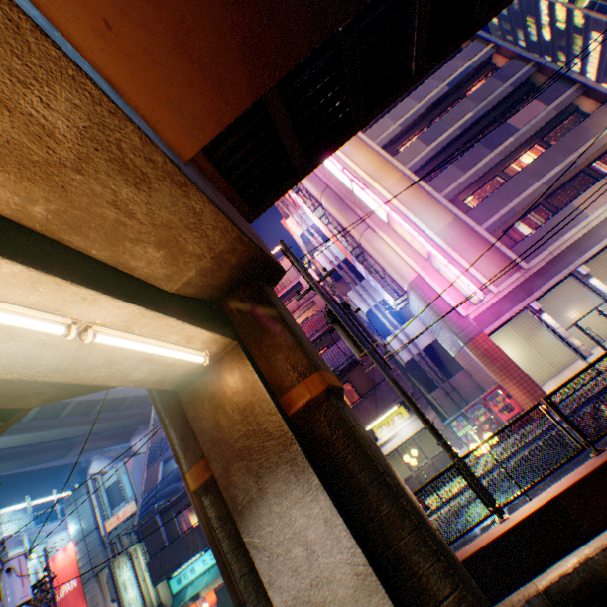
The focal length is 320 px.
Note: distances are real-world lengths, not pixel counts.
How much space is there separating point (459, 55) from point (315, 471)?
28.1 m

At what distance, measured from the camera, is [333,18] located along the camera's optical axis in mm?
4026

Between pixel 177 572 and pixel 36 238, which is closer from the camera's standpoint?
pixel 36 238

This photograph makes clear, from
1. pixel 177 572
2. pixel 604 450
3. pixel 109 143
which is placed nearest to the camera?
pixel 109 143

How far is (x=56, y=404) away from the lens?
3414 cm

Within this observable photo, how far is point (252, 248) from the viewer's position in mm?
5488

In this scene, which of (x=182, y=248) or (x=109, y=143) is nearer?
(x=109, y=143)

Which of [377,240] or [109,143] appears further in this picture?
[377,240]

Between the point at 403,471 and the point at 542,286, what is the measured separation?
1276 cm

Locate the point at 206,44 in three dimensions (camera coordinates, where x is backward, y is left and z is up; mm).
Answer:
(-3462, 1068, 2860)

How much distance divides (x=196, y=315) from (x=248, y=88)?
3305 millimetres

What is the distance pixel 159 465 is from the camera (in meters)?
21.4

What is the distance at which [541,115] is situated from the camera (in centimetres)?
1894

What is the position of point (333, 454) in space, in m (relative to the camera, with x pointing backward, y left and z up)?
(-5.19, -0.49, -2.46)

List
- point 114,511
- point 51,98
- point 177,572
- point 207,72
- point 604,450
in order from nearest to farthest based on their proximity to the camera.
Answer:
point 51,98, point 207,72, point 604,450, point 177,572, point 114,511

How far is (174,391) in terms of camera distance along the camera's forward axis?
6.40 meters

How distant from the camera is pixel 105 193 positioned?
321 centimetres

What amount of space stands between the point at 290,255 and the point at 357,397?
11.5 metres

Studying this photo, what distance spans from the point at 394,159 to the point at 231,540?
2210cm

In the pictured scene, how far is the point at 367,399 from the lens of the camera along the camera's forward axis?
16763 millimetres

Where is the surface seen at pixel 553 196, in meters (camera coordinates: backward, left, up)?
(-19.05, -14.85, 6.34)

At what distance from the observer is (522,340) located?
22.6 m

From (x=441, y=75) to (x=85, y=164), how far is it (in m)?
26.4
